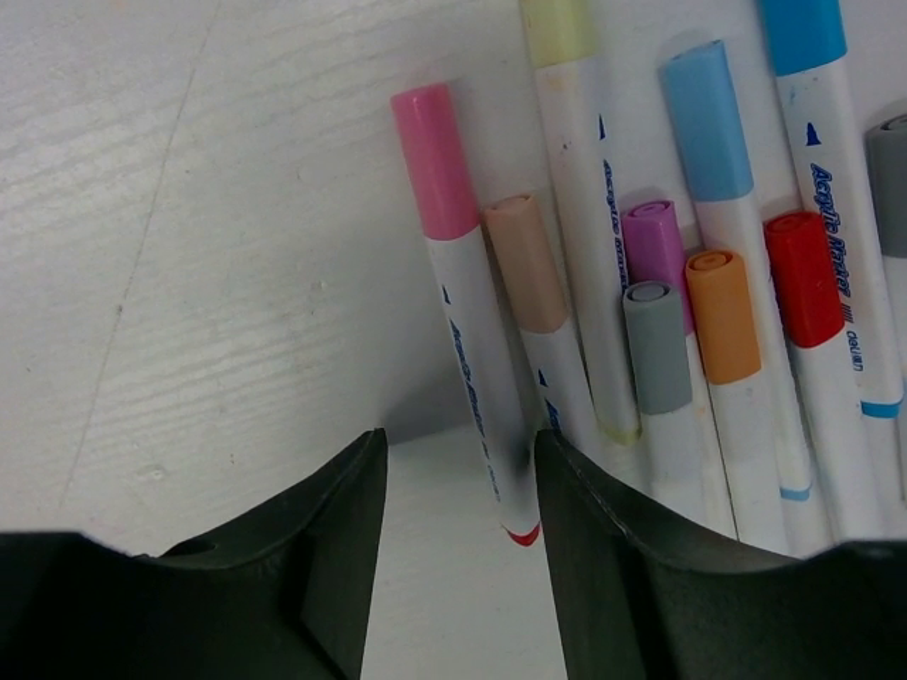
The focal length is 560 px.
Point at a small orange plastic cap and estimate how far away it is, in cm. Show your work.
Location: (716, 272)
Edge pixels: (696, 321), (751, 311)
Size in pixels = √((751 − 696)² + (321 − 311)²) = 56 px
True size ≈ 1.3 cm
Depth = focal length × true size / size in pixels = 560 × 1.3 / 56 = 13.0 cm
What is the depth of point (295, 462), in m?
0.157
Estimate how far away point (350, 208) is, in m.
0.127
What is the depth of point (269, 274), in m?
0.133
